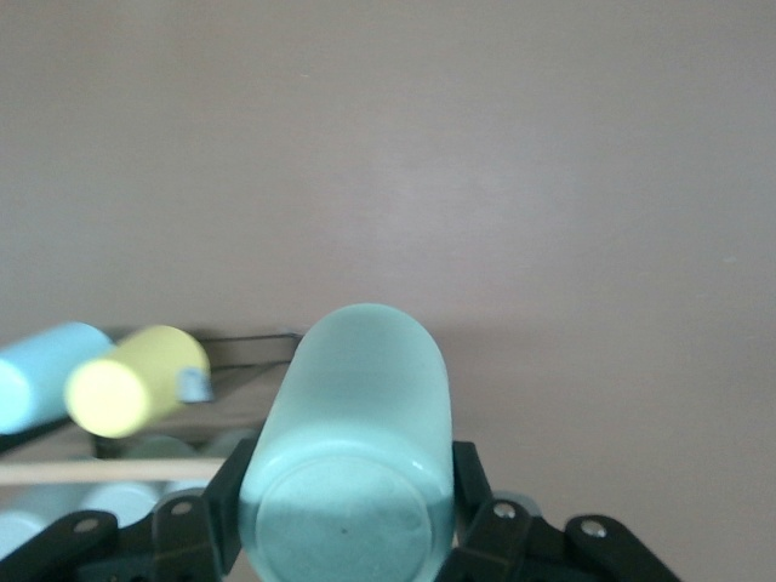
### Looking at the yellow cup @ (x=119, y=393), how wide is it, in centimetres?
roughly 6.0 centimetres

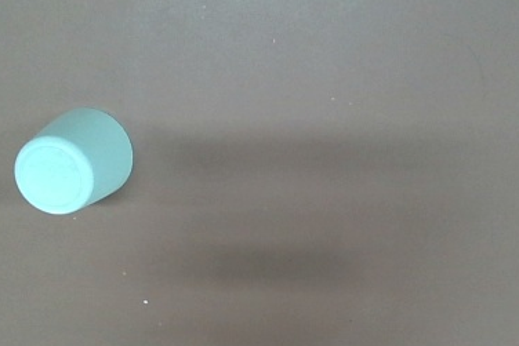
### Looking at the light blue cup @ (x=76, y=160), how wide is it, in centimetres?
roughly 6.8 centimetres

